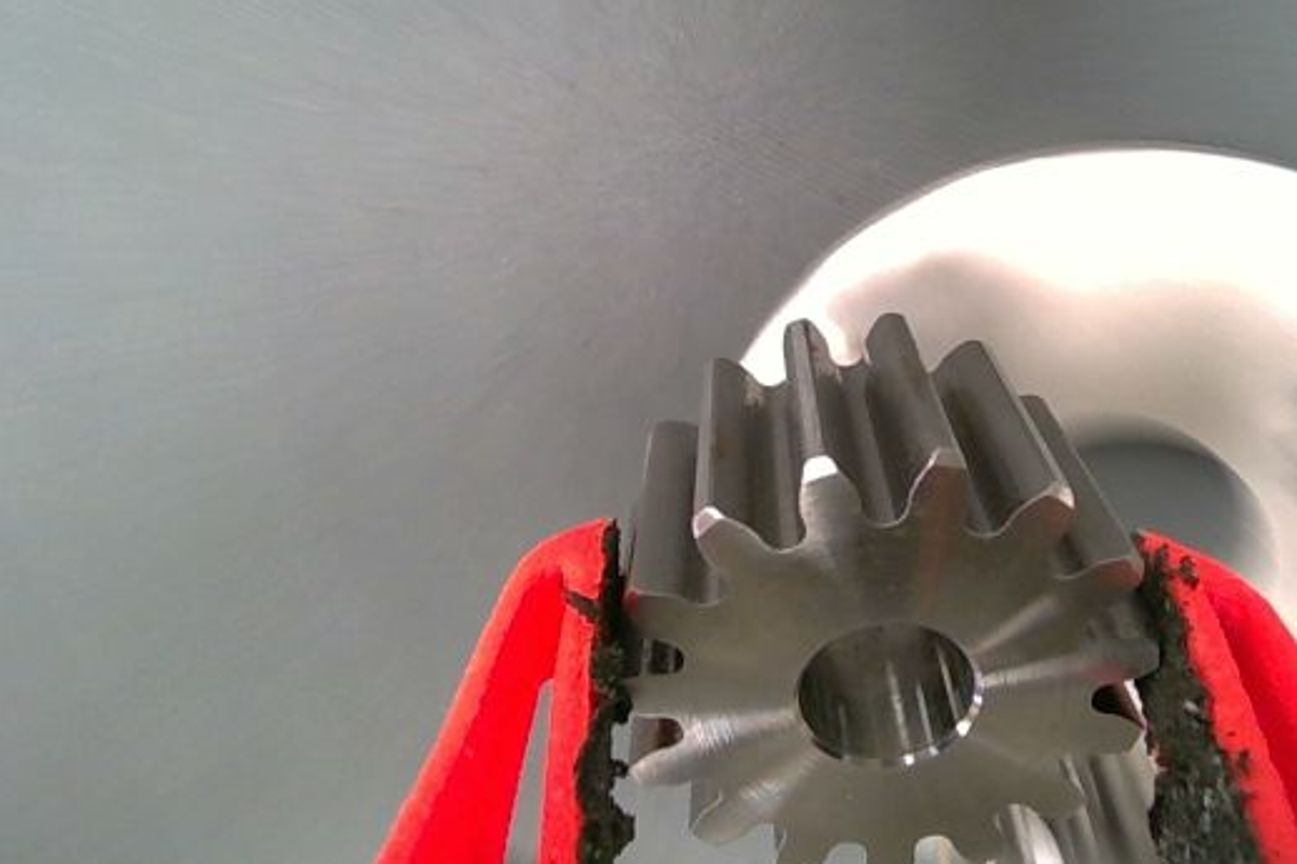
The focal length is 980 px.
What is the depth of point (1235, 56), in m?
0.151
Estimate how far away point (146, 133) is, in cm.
16.1
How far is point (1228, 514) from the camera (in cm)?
17.0
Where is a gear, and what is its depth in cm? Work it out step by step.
Location: (885, 567)
Edges: (629, 598), (1125, 598)
Apparent span = 1125 - 629 = 496 px
Real span ≈ 4.1 cm
Distance = focal length · real span / apparent span = 980 · 4.1 / 496 = 8.1 cm
